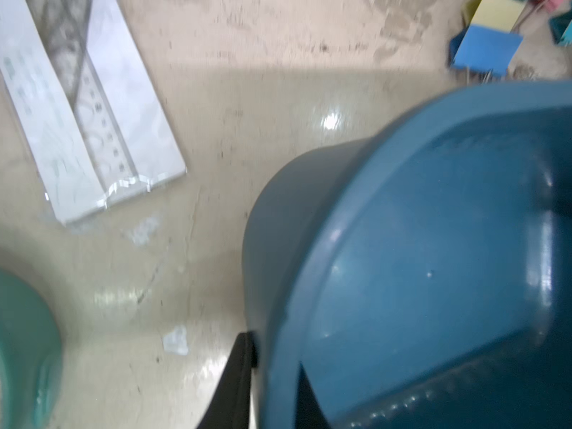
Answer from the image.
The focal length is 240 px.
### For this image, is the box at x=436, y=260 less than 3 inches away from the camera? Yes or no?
no

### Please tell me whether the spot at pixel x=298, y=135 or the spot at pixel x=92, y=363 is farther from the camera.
the spot at pixel x=298, y=135

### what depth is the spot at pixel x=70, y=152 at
approximately 5 inches

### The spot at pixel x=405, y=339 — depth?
approximately 6 inches

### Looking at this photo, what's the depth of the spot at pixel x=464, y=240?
approximately 6 inches

